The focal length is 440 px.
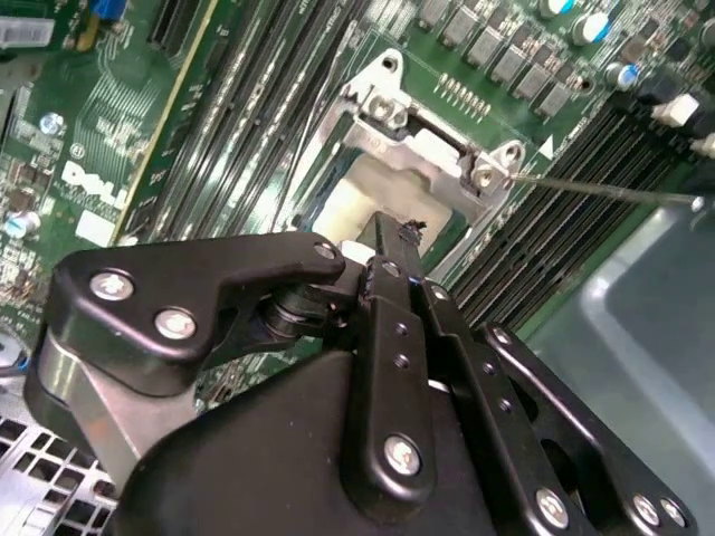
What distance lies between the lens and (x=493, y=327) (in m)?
0.12

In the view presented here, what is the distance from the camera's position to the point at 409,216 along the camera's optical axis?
0.17 metres

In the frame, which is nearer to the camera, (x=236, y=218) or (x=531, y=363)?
(x=531, y=363)

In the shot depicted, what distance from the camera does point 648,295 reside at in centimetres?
16.5

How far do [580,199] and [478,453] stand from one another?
13.0cm

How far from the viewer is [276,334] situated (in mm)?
107

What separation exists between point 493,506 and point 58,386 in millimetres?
71

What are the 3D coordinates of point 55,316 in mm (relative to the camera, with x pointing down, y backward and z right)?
(8, -66, -45)

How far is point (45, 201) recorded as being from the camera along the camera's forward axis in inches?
6.85

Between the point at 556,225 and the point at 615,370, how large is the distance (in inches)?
2.28

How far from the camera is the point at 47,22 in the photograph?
119mm

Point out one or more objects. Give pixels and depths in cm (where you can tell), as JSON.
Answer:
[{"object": "cpu", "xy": [374, 195], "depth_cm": 16.5}, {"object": "thin wire locking lever", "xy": [609, 188]}]

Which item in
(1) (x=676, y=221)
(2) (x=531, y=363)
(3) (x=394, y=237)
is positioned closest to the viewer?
(2) (x=531, y=363)

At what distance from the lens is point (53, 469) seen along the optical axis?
0.753ft

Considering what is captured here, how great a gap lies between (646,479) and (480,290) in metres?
0.11

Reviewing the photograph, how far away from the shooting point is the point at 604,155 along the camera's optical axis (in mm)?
162

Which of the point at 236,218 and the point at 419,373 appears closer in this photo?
the point at 419,373

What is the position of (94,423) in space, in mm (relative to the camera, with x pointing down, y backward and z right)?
(23, -65, -39)
